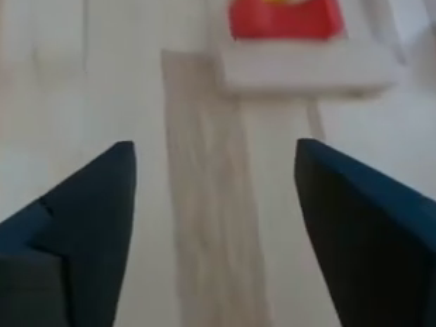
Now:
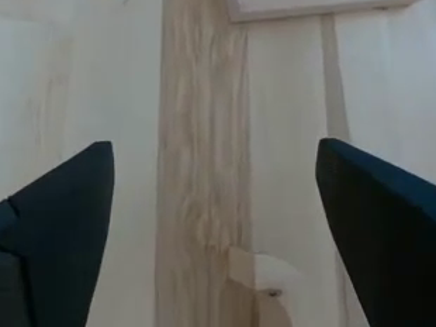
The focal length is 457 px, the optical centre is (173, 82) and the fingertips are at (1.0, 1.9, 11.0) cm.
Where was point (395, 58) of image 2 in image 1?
[377, 136]
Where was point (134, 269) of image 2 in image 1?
out of view
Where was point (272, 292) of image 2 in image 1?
out of view
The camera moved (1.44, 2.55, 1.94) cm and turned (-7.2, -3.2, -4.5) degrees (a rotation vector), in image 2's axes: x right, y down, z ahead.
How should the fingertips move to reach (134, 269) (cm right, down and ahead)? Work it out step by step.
Match in image 1: out of view, so can't triangulate
Depth ≈ 19.9 cm
Right of the camera = (x - centre x) × depth / focal length = (134 - 173) × 19.9 / 457 = -1.7 cm
Down from the camera = (y - centre y) × depth / focal length = (269 - 82) × 19.9 / 457 = 8.1 cm
From the fingertips = (right, down, depth) - fingertips = (-1.7, 8.1, 19.9) - (1.0, 1.9, 11.0) = (-2.7, 6.2, 8.9) cm
Is that point where the fingertips would close? no
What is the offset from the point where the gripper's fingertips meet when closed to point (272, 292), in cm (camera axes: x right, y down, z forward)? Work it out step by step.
Match in image 1: out of view, so can't triangulate
Depth ≈ 18.1 cm
Right of the camera = (x - centre x) × depth / focal length = (272 - 173) × 18.1 / 457 = 3.9 cm
Down from the camera = (y - centre y) × depth / focal length = (292 - 82) × 18.1 / 457 = 8.3 cm
From the fingertips = (right, down, depth) - fingertips = (3.9, 8.3, 18.1) - (1.0, 1.9, 11.0) = (2.9, 6.4, 7.1) cm
Is that point where the fingertips would close? no
